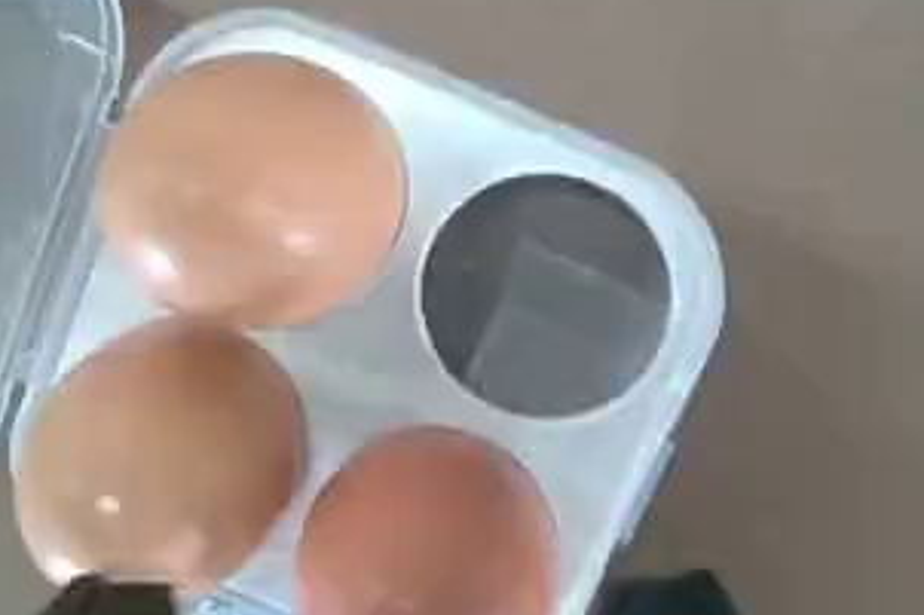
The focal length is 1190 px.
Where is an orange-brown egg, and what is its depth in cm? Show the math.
Location: (166, 442)
Edge pixels: (25, 442), (299, 462)
Span in pixels = sqrt((299 - 25)**2 + (462 - 442)**2) = 275 px
True span ~ 4.3 cm
Depth = focal length * true span / span in pixels = 1190 * 4.3 / 275 = 18.6 cm
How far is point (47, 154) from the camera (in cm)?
19.7
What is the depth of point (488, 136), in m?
0.191
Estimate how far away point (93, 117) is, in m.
0.196
